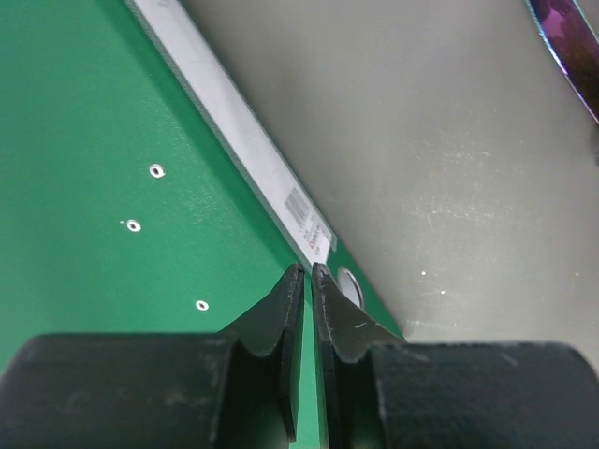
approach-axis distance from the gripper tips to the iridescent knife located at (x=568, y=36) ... 11.3 cm
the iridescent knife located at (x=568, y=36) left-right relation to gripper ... Right
